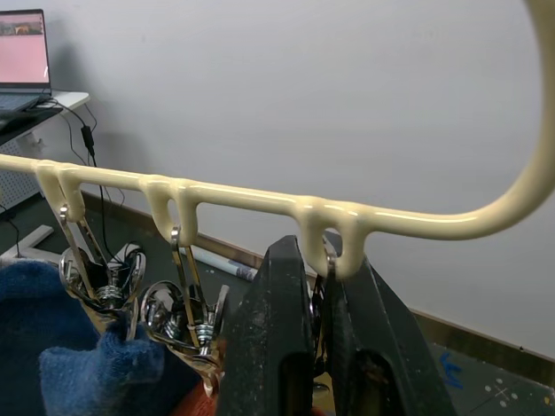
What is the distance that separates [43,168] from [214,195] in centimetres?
5.5

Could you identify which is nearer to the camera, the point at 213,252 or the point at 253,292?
the point at 253,292

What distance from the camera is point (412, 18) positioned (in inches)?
25.33

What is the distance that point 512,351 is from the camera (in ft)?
3.066

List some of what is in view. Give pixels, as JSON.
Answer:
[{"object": "hanger bar", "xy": [216, 196]}, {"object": "metal clip", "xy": [320, 294]}]

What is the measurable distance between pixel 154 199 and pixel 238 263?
1.132 meters

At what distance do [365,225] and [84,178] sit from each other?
0.238 ft

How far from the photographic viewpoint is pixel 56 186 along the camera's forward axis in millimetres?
101

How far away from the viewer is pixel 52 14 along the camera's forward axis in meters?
0.995

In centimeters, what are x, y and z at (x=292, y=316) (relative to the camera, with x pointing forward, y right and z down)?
(6.5, 0.3, 2.0)

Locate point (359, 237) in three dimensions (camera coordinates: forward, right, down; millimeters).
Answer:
(71, 17, 6)

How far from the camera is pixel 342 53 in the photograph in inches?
28.82

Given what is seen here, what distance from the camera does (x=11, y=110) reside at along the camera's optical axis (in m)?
0.909

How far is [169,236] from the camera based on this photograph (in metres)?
0.091

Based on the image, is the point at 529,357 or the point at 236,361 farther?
the point at 529,357

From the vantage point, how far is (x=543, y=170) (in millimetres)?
63

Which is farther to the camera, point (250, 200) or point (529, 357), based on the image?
point (529, 357)
